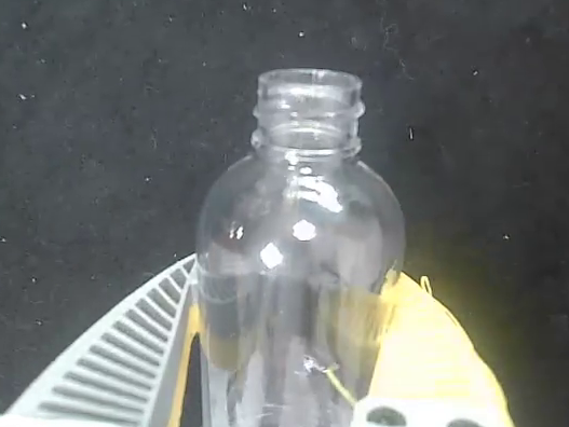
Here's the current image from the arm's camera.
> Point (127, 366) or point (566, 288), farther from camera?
Point (566, 288).
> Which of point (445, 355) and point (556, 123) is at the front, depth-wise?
Point (445, 355).
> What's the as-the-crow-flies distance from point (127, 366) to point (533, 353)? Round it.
Roughly 13 centimetres.
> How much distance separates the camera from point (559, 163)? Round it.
Roughly 15 centimetres.
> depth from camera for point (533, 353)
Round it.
Roughly 16 centimetres.
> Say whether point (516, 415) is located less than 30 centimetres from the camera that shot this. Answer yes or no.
Yes.
